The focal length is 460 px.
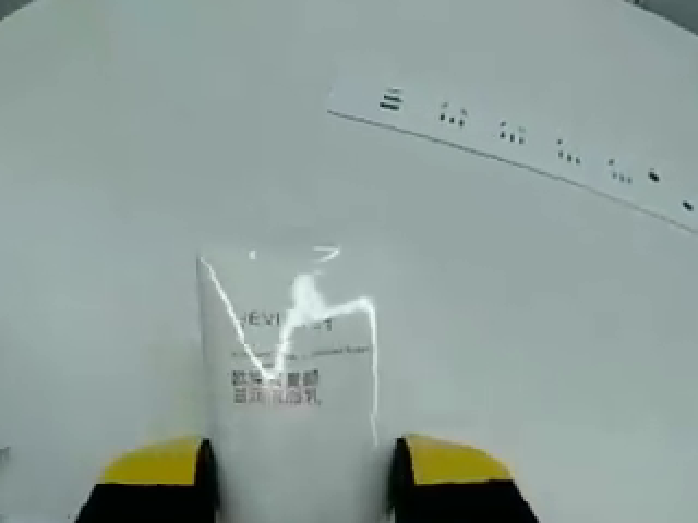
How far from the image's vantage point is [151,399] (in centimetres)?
16.5

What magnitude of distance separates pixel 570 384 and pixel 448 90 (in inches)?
8.86

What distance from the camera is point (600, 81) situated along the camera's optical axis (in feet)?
1.21

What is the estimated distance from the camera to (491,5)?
1.482ft

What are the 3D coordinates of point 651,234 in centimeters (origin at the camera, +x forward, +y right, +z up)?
(24.8, 19.4, 1.5)

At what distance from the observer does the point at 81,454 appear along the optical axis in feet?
0.48

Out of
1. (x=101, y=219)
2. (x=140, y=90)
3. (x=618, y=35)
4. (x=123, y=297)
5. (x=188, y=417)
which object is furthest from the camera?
(x=618, y=35)

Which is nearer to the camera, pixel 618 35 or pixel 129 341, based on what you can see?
pixel 129 341

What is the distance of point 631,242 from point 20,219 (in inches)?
14.05

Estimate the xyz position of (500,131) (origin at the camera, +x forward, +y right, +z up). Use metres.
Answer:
(0.292, 0.104, 0.086)

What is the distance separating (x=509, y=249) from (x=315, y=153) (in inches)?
4.75

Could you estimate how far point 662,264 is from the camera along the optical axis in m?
0.23

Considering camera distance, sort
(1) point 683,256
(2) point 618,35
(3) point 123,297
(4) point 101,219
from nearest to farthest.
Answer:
(3) point 123,297 < (4) point 101,219 < (1) point 683,256 < (2) point 618,35

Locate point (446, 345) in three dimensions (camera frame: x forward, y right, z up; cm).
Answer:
(19.3, 4.2, -3.6)

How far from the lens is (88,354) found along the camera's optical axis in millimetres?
172

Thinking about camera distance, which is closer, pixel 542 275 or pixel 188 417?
pixel 188 417

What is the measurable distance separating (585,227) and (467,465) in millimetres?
200

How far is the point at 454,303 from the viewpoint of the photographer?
206 mm

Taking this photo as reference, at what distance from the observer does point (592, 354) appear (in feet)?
0.64

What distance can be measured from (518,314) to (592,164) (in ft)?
0.49

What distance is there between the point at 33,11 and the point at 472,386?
1.952ft

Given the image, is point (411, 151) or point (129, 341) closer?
point (129, 341)

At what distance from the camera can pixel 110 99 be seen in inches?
11.15
